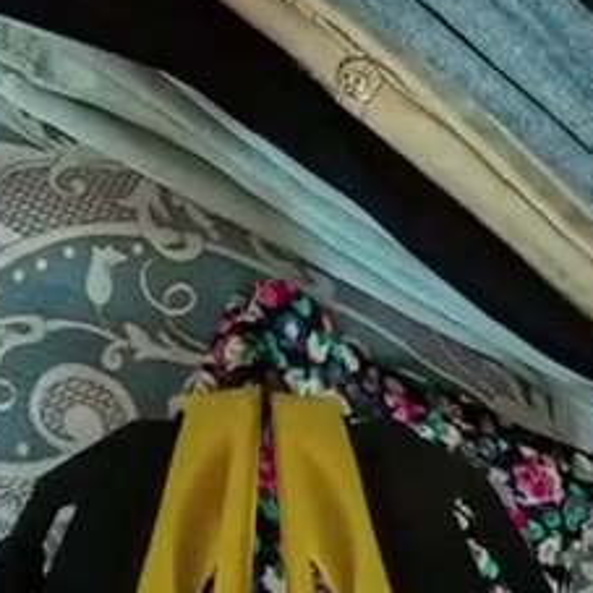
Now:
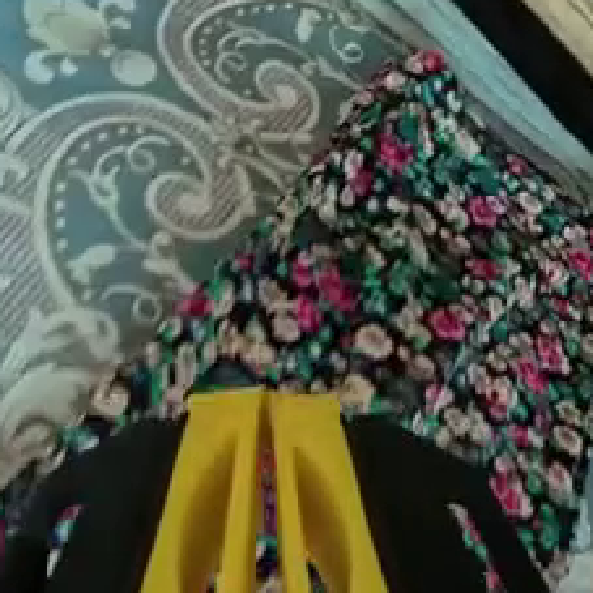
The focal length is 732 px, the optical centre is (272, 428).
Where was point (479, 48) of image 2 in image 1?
[366, 232]
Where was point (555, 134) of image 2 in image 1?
[481, 327]
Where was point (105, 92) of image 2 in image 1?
out of view
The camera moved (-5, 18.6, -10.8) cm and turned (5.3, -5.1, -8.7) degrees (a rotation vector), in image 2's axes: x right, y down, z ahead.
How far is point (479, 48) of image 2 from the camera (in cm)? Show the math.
In image 1: (366, 232)
Lens distortion: too large to triangulate
Depth ≈ 39.7 cm
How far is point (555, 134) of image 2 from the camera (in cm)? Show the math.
In image 1: (481, 327)
Lens distortion: too large to triangulate
Depth ≈ 41.8 cm
